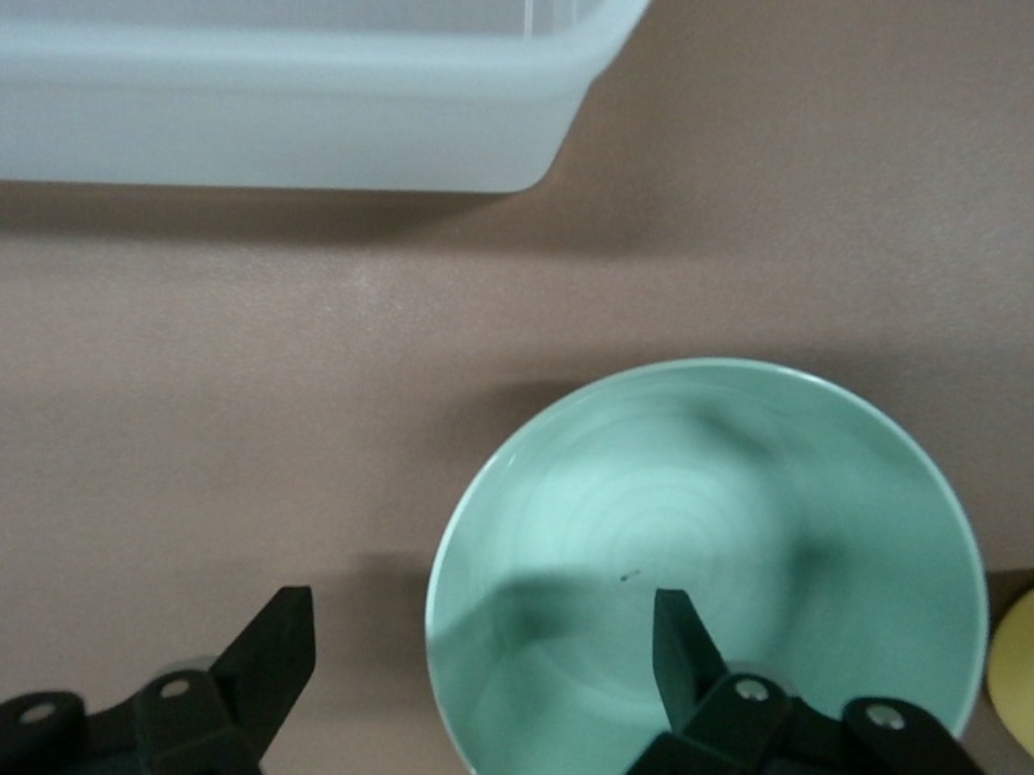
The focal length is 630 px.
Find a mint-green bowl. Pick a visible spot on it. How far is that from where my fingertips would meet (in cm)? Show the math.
Where the fingertips would meet: pixel (482, 631), depth: about 16.4 cm
Mint-green bowl: pixel (745, 485), depth: about 17.4 cm
Forward = object depth - fingertip depth = 17.4 - 16.4 = 1.0 cm
Right of the fingertips: about 7.3 cm
Down from the fingertips: about -3.7 cm
Distance = sqrt(forward^2 + right^2 + down^2) = sqrt(1.0^2 + 7.3^2 + (-3.7)^2) = 8.2 cm
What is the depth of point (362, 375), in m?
0.173
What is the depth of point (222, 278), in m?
0.170
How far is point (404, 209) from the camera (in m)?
0.168
